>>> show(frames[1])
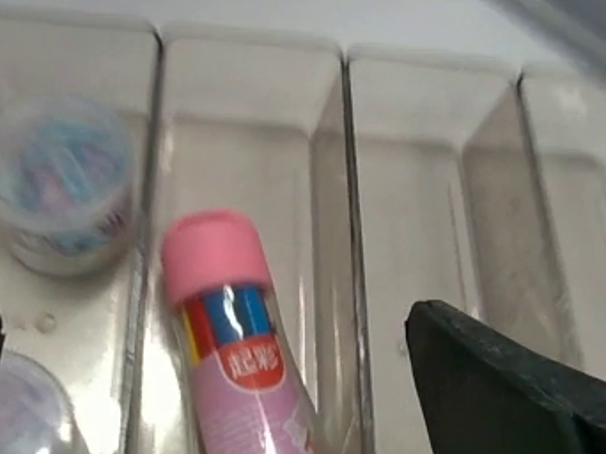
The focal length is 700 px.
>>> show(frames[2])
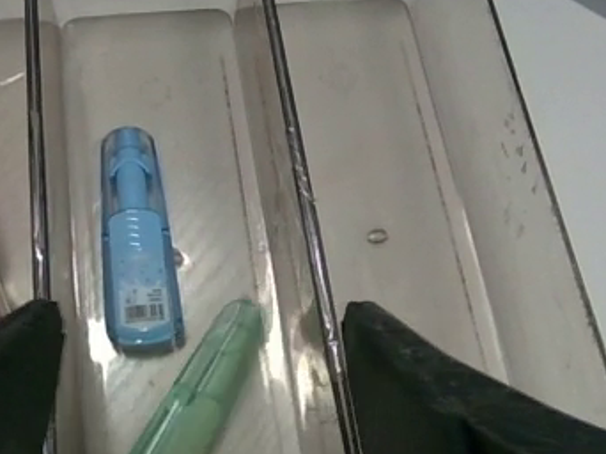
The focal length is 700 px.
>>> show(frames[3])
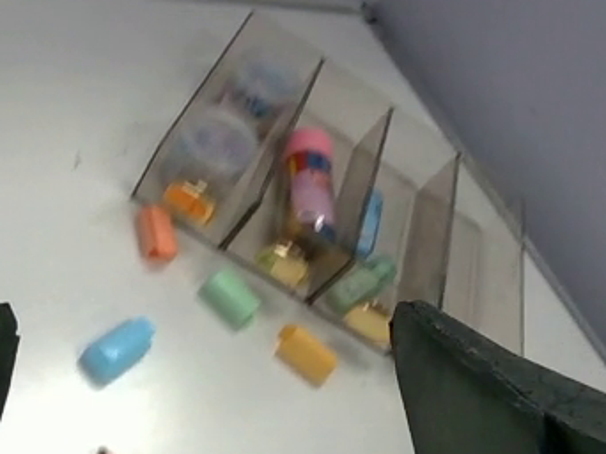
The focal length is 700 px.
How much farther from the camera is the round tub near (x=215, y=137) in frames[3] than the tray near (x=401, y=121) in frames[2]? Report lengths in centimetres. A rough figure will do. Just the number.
22
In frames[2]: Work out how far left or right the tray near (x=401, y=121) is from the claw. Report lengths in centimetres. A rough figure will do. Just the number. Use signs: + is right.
8
